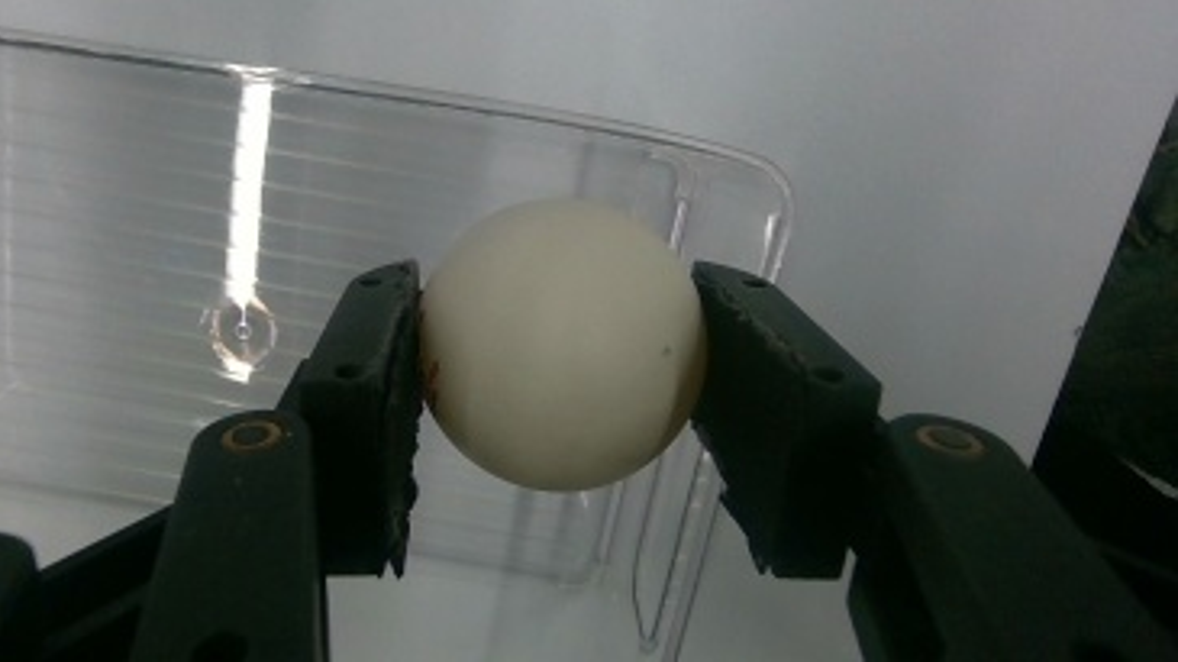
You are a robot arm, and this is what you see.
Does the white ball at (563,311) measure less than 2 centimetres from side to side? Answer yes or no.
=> No.
